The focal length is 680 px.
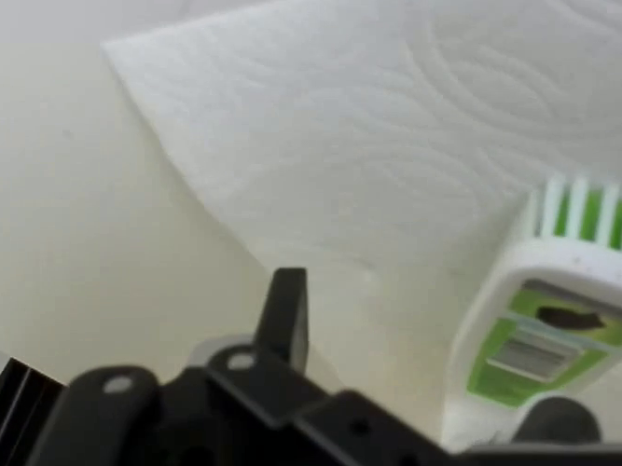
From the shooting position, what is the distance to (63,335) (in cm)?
38.0

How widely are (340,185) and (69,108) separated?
8.3cm

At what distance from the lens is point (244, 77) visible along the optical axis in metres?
0.17

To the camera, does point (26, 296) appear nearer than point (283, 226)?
No

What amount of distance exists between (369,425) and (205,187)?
13.5 centimetres

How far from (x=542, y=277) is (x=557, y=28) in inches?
2.24

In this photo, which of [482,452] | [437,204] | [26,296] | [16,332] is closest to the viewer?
[482,452]

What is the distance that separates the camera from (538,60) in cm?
13.6

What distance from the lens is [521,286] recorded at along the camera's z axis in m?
0.16

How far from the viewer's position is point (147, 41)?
169 mm

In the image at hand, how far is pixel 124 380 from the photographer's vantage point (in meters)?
0.11

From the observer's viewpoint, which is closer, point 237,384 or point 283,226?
point 237,384

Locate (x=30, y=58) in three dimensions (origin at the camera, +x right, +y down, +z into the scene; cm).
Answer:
(-7.5, -4.7, 18.9)

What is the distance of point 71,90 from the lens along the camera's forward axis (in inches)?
7.70

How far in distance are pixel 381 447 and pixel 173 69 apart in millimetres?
119

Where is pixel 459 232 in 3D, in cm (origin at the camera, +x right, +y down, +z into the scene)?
(4.2, 0.0, 19.1)

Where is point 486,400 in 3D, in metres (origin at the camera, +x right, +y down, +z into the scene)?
(0.056, 0.054, 0.217)

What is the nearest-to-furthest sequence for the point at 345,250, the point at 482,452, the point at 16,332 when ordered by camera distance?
the point at 482,452 → the point at 345,250 → the point at 16,332

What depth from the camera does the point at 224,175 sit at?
0.673 feet

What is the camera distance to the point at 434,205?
0.18m

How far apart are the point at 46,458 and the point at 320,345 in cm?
19.7

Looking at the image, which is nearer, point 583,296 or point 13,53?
point 583,296

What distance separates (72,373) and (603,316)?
362mm
